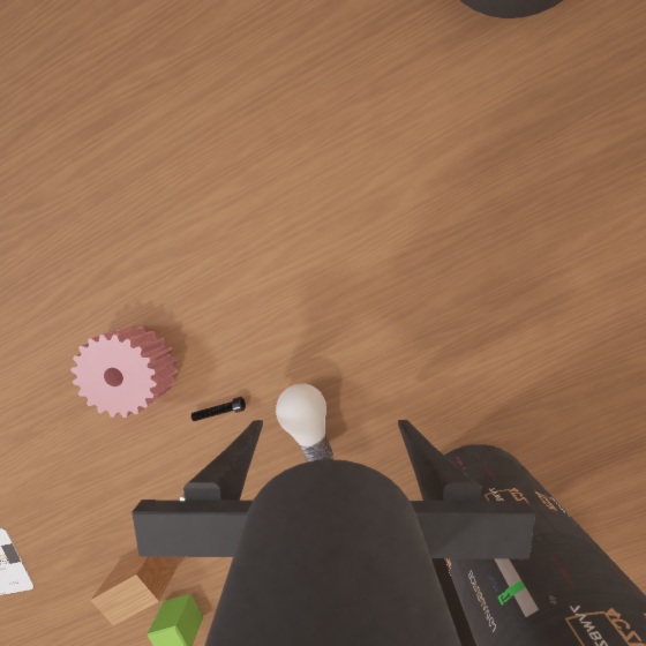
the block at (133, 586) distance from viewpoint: 19.5 cm
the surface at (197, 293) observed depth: 18.3 cm
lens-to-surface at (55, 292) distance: 18.7 cm
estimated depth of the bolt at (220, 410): 18.7 cm
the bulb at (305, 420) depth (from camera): 16.2 cm
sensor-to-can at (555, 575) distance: 10.8 cm
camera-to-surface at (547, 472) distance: 19.2 cm
